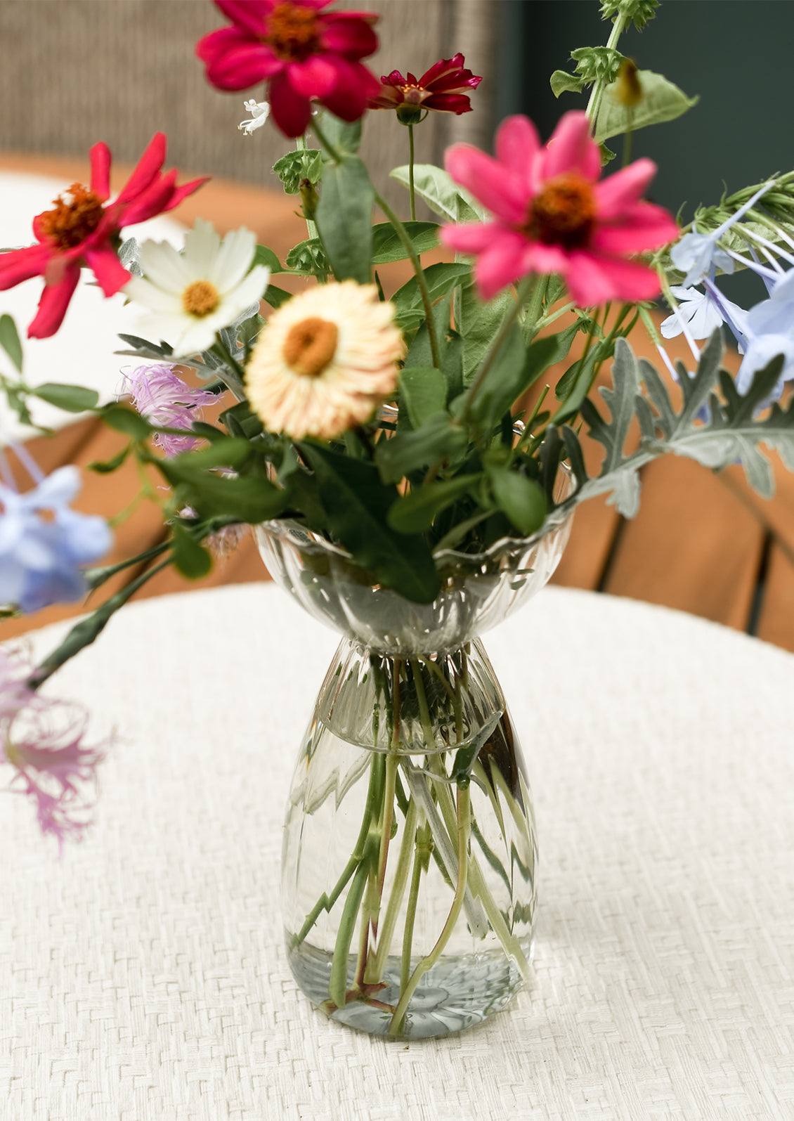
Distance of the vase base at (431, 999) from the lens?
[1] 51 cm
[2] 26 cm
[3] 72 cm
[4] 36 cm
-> [1] 51 cm
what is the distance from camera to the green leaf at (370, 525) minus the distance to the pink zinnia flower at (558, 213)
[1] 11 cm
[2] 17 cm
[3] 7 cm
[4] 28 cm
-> [3] 7 cm
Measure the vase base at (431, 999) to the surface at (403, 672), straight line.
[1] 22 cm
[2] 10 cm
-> [2] 10 cm
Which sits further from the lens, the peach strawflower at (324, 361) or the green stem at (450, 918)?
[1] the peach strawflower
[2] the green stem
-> [2] the green stem
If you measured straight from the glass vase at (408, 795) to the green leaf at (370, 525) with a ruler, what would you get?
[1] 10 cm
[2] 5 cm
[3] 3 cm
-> [1] 10 cm
